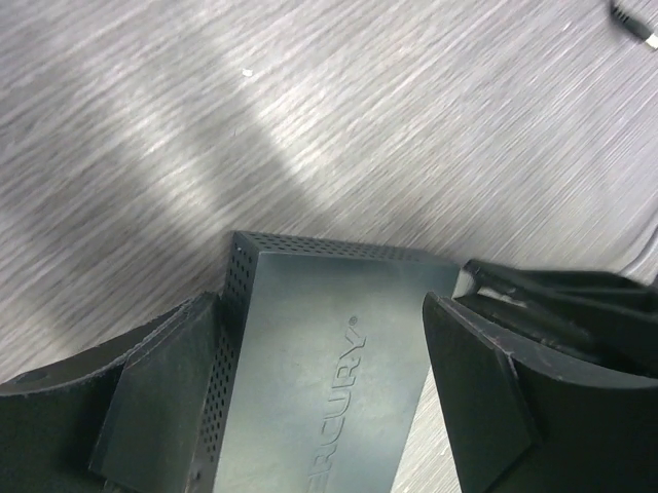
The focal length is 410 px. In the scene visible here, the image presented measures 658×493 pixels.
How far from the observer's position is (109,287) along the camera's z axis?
13.3 cm

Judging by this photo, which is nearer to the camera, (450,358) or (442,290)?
(450,358)

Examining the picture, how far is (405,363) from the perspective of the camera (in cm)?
18.4

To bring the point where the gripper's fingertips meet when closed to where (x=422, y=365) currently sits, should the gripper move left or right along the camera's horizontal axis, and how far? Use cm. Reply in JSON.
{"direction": "right", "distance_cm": 4.7}

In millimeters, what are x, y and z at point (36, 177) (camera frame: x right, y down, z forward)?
(-84, -20, 114)

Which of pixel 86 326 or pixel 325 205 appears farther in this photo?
pixel 325 205

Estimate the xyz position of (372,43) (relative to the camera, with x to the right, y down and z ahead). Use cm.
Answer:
(1.6, -7.9, 15.4)

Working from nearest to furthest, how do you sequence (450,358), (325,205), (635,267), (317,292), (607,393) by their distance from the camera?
(607,393), (450,358), (317,292), (325,205), (635,267)

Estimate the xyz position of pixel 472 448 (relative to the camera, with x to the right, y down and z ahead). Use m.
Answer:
(0.035, 0.049, 0.099)

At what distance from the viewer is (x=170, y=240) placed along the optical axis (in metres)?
0.138

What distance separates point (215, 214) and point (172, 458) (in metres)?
0.078

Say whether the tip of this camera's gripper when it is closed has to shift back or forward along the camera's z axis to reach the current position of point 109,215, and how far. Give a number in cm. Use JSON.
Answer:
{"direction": "back", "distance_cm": 2.3}

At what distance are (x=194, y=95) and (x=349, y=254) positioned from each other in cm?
7.6

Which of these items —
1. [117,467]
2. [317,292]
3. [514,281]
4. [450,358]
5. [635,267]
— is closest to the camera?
[117,467]

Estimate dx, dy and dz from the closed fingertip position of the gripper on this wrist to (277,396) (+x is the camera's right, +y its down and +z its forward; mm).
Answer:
(-16, 37, 1)

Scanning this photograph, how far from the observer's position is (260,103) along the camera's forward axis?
13.9cm

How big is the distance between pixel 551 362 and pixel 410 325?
0.322ft

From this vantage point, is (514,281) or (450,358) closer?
(450,358)

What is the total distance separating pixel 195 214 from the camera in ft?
0.459

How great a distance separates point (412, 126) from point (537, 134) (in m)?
0.090

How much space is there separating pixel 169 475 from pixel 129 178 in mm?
86

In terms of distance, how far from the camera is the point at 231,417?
5.62 inches

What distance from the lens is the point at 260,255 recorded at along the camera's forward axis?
130 millimetres

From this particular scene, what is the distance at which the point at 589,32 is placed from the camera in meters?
0.217

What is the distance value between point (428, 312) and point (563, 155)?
0.543ft

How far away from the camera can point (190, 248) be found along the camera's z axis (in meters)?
0.143

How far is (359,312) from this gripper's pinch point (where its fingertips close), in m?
0.019
